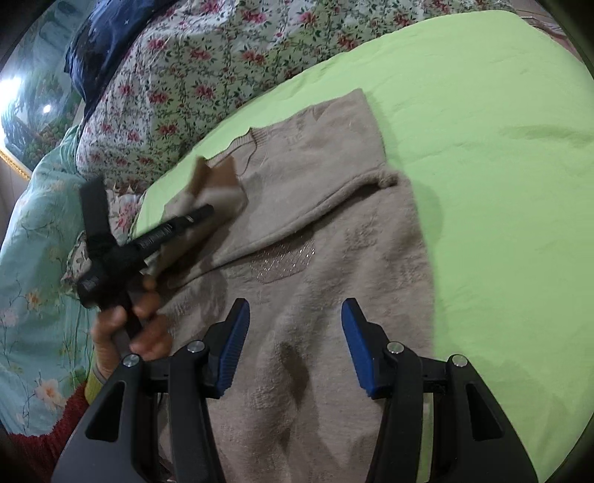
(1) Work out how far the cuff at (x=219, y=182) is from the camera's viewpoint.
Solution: approx. 0.263 meters
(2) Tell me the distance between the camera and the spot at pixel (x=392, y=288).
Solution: approx. 0.135 meters
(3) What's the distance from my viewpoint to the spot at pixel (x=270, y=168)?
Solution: approx. 0.299 meters
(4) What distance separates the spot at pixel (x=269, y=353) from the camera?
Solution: approx. 0.156 meters
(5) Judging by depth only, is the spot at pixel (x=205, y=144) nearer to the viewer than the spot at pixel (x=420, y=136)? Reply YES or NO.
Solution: NO
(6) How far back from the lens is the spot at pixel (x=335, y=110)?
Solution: approx. 0.252 meters
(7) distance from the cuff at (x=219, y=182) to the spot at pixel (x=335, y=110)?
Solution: approx. 0.172 meters
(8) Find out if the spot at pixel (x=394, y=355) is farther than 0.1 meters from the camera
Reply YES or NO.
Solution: NO
